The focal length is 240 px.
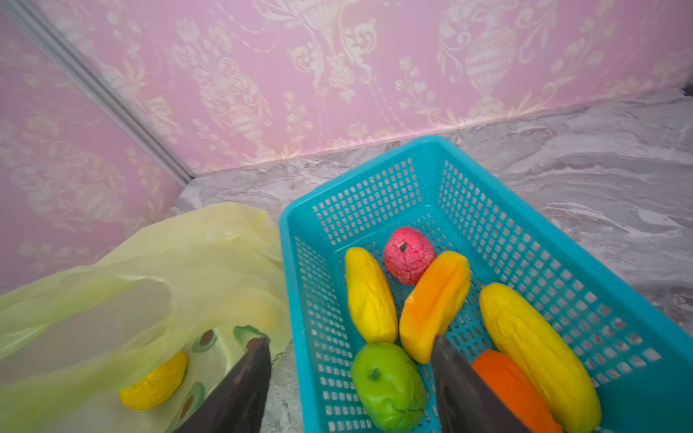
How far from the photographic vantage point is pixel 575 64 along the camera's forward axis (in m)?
0.423

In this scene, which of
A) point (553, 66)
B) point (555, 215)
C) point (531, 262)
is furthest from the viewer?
point (553, 66)

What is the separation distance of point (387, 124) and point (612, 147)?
1.247ft

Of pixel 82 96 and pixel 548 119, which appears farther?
pixel 82 96

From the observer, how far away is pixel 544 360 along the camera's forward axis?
0.698 feet

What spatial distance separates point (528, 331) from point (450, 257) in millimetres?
97

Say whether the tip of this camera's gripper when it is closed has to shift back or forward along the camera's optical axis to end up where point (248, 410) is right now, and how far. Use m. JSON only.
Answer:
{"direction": "back", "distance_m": 0.018}

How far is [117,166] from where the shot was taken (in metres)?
0.645

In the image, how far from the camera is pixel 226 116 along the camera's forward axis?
62.5 cm

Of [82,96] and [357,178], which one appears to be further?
[82,96]

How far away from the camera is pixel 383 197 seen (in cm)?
38.8

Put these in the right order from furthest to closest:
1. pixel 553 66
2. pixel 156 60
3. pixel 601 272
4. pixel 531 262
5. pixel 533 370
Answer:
pixel 156 60, pixel 553 66, pixel 531 262, pixel 533 370, pixel 601 272

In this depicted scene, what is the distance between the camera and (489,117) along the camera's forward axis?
511mm

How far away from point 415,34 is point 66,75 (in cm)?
78.7

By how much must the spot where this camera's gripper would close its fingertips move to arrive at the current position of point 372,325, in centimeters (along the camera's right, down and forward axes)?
(2.9, 7.2, 18.2)

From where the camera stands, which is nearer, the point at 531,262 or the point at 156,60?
the point at 531,262

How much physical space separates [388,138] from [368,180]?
0.246 metres

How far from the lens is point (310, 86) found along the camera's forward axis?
1.739ft

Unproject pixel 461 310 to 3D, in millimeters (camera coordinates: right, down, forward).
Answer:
(139, 115, 299)

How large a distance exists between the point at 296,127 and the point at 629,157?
61.2 cm

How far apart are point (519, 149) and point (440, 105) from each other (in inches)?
6.82

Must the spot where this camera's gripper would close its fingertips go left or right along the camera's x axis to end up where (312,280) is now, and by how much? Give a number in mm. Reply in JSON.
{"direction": "left", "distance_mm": 44}

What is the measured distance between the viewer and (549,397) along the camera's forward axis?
0.202 m

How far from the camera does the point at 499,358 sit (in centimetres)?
21.3

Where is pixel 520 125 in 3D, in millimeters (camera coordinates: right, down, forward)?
(327, -152, 462)

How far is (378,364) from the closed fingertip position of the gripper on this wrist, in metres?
0.162

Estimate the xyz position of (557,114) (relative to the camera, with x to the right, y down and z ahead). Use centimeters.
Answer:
(38.5, -16.6, 44.8)
